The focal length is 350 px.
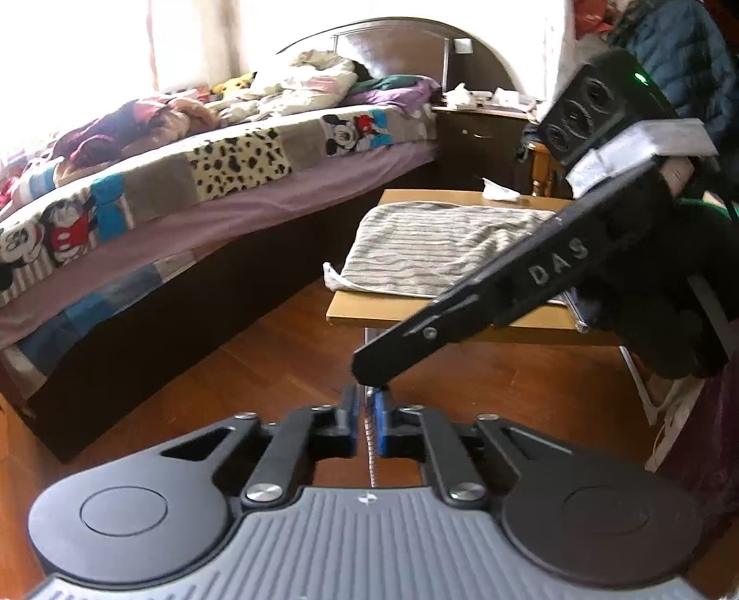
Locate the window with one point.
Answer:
(83, 60)

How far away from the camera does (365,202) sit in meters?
1.17

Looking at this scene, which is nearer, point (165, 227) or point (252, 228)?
point (165, 227)

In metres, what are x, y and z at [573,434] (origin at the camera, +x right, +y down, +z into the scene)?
(0.396, 0.241, 0.543)

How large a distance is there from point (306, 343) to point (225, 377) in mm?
217

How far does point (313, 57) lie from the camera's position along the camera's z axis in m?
1.48

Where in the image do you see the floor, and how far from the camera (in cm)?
(259, 369), 77.2 cm

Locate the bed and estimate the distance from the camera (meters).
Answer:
(222, 185), 0.757 meters

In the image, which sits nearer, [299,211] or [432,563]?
[432,563]

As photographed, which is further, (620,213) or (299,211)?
(299,211)

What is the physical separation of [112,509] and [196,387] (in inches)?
31.18

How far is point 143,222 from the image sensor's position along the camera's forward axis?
61.7 cm

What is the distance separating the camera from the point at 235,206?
0.79 metres

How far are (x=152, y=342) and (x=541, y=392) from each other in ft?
2.83

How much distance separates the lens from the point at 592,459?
2.38 inches

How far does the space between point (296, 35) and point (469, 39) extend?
1.22 m

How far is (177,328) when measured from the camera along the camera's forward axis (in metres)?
0.73

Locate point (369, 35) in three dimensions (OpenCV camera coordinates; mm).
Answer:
(20, -1531, 1494)

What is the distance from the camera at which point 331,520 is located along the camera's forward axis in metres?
0.05

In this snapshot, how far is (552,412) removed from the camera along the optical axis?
0.60 meters
